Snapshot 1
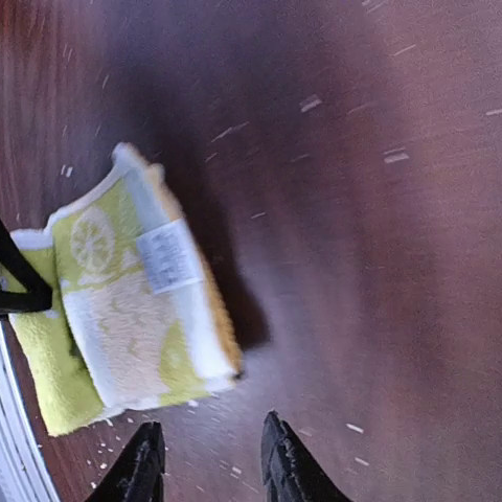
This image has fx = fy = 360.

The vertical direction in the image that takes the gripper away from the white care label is down.
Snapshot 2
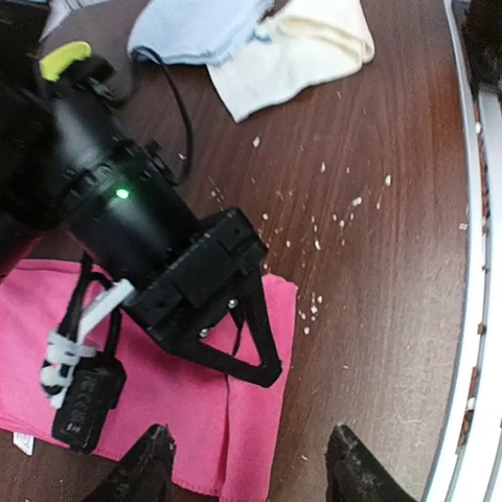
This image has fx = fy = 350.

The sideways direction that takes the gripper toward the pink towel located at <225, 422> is left.
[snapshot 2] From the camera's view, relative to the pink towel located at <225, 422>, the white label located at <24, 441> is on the left.
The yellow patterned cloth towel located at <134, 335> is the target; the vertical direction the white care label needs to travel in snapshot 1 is down.
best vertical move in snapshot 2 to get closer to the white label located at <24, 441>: down
